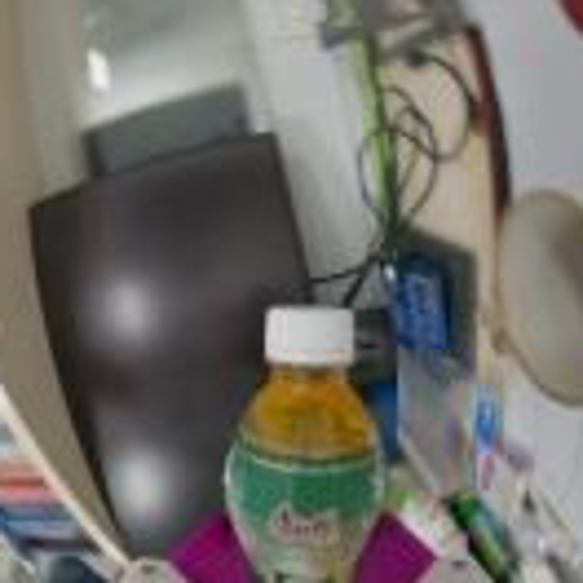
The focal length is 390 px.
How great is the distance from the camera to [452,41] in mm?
263

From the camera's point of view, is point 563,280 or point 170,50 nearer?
point 563,280

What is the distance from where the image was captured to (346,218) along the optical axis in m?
0.512

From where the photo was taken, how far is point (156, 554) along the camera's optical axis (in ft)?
1.338

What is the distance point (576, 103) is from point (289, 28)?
14.83 inches

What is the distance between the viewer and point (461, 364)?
390 mm

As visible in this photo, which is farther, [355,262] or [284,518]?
[355,262]

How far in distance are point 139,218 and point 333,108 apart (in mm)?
275

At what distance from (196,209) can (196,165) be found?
52mm

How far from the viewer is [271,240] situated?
42.2 cm

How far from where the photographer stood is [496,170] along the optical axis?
0.267 meters

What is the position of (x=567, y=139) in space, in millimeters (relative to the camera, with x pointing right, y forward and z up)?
(165, 175, 101)

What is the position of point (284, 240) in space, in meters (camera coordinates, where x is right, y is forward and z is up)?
(-0.007, 0.424, 0.057)

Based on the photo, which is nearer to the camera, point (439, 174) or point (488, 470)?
point (488, 470)

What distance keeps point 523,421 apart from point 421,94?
1.118ft

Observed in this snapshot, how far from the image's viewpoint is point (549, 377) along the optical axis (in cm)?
14.3

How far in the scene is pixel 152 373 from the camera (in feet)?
1.345

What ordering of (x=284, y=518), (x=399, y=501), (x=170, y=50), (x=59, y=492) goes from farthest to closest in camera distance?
1. (x=399, y=501)
2. (x=170, y=50)
3. (x=59, y=492)
4. (x=284, y=518)

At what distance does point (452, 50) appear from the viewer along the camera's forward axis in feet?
0.889

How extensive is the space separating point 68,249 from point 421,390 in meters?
0.435

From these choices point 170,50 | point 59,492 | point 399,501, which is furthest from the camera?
point 399,501

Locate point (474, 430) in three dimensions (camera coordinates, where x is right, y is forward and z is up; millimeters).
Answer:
(190, 347, -137)

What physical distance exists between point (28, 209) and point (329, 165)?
388mm
